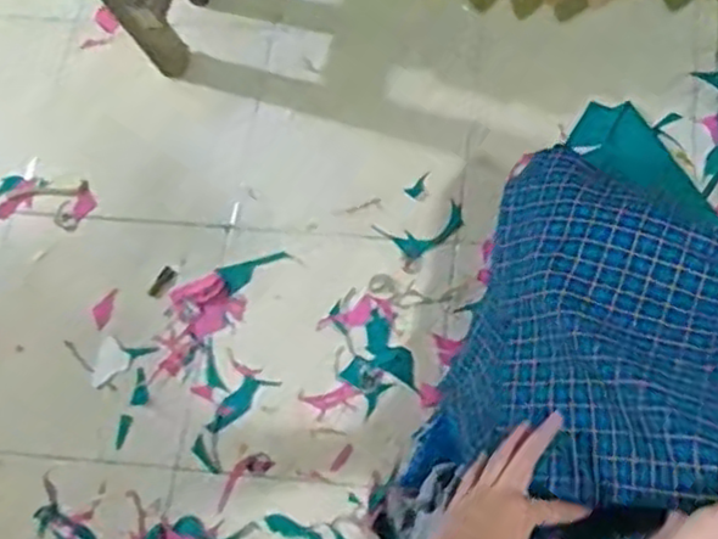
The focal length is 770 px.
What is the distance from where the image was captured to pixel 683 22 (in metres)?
1.337

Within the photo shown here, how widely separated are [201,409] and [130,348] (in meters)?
0.161

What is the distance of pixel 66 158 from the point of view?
155.1 cm

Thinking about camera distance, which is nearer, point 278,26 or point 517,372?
point 517,372

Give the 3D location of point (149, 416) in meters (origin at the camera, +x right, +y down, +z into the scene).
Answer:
(-0.315, 0.228, 1.366)

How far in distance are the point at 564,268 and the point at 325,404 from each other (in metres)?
0.694

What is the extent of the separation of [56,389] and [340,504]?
506 millimetres

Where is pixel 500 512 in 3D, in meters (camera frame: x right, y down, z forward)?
(0.107, 0.175, 0.571)

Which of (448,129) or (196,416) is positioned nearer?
(196,416)

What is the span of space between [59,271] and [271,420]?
47.4 cm

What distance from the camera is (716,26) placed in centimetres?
132.4

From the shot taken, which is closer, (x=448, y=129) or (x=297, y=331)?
(x=297, y=331)

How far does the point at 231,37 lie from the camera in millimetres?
1539

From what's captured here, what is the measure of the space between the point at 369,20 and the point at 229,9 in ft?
0.942

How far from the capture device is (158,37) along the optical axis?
4.620 ft

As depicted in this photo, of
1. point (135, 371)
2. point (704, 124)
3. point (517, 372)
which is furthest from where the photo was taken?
point (135, 371)

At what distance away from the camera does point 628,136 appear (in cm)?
128.2

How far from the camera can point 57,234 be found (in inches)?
58.83

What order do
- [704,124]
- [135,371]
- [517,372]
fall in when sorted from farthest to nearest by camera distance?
[135,371] → [704,124] → [517,372]

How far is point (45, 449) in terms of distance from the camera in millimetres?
1372

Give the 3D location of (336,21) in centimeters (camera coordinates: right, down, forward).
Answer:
(-3.3, -47.7, 148.1)

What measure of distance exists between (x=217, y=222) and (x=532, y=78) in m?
0.641

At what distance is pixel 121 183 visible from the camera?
1545 millimetres
